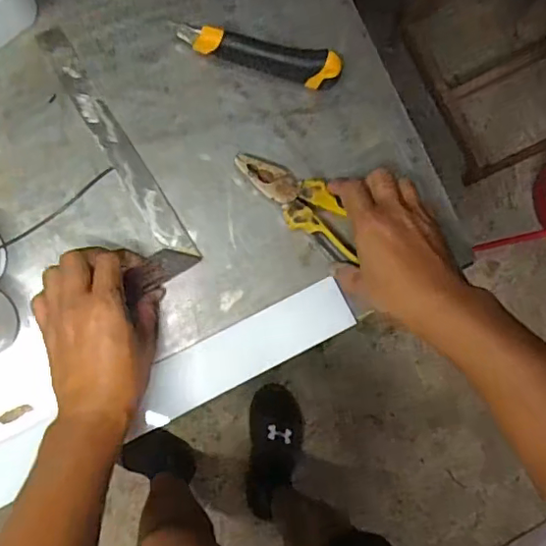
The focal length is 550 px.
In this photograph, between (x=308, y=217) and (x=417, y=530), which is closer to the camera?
(x=308, y=217)

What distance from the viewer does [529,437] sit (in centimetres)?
35.8

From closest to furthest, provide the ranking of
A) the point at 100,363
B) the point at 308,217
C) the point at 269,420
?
1. the point at 100,363
2. the point at 308,217
3. the point at 269,420

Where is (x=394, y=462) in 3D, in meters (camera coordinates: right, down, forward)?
(0.294, 0.458, 1.342)

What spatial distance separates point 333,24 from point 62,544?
1.609ft

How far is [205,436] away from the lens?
4.157 ft

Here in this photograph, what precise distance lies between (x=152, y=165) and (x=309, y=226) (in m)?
0.155

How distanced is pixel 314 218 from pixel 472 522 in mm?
1095

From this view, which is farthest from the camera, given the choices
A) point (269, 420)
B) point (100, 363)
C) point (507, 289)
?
point (507, 289)

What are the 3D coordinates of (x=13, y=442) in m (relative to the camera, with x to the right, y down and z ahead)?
(-0.232, 0.151, 0.494)

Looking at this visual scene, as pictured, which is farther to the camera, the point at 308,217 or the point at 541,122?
the point at 541,122

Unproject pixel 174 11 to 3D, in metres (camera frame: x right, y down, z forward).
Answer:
(-0.095, -0.251, 0.530)

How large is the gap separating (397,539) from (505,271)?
2.287ft

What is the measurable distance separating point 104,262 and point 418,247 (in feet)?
0.818

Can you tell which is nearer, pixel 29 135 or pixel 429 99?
pixel 29 135

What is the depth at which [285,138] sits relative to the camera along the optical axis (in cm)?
52.9

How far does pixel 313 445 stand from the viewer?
1.332 meters

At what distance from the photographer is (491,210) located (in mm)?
1382

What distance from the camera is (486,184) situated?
1.376 m

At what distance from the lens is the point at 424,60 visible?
4.293 feet

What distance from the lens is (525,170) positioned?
4.503 feet

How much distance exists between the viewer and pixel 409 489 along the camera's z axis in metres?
1.332

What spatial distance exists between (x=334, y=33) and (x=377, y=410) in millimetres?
1013
